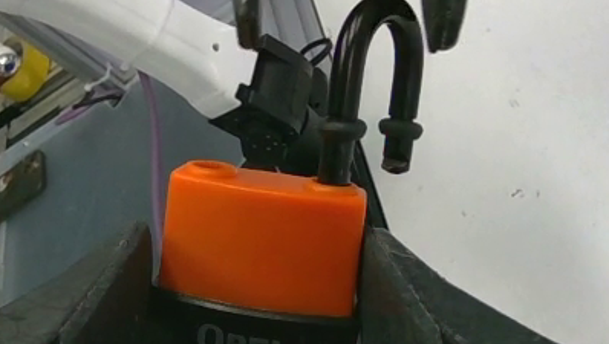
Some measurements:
The distance between the lens and the spot at (132, 34) is 0.473 metres.
In camera coordinates, the spot at (54, 324) has a depth of 0.084 metres.
Between the spot at (517, 75) and the spot at (251, 280), the more distant from the lens is the spot at (517, 75).
The estimated distance from the spot at (251, 280) to the spot at (517, 75) is 0.495 metres.
Of the spot at (254, 182) and the spot at (303, 172), the one sitting further away is the spot at (303, 172).
The spot at (149, 297) and the spot at (54, 324) are 0.047 metres apart.
The picture puts the spot at (149, 297) at a depth of 0.130 metres.
The spot at (132, 34) lies at a distance from the spot at (254, 182) of about 0.367 metres.
